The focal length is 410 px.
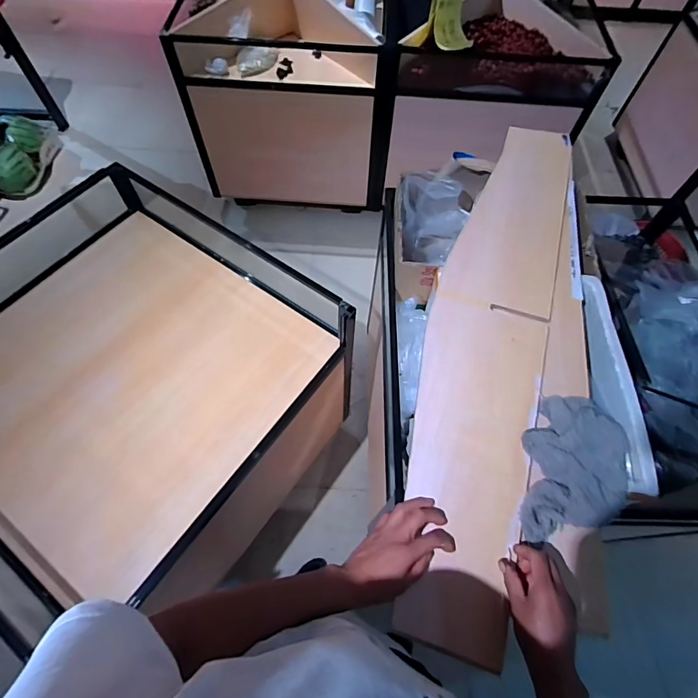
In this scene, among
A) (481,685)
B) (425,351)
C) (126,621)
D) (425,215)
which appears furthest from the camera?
(425,215)

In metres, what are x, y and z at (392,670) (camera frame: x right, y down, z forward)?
(0.032, 0.237, 0.303)

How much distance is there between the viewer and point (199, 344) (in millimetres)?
1014

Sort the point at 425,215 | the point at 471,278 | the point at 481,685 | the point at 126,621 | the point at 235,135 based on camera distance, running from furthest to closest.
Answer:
the point at 235,135 → the point at 425,215 → the point at 471,278 → the point at 481,685 → the point at 126,621

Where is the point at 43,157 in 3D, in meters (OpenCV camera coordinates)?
(-1.668, -1.047, 2.251)

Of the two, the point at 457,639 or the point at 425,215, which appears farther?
the point at 425,215

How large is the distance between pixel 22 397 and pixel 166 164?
1.982 m

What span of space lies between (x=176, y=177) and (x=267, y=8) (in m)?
1.145

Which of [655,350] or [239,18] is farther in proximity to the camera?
[239,18]

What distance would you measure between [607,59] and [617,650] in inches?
80.55

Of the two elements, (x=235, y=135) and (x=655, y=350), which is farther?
(x=235, y=135)

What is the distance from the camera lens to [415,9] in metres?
1.836

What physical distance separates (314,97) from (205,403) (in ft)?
4.542

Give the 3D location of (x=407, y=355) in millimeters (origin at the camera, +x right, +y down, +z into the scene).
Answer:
(122, 14, 858)

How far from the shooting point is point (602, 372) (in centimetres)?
76.7

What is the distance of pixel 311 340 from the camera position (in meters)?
1.032

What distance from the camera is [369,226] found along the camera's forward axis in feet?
6.802

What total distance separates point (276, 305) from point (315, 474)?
0.702m

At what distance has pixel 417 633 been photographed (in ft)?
1.706

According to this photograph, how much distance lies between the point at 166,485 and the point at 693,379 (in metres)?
1.048

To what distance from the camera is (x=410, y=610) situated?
0.531 meters

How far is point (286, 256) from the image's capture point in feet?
7.053

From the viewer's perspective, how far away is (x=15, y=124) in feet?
7.028
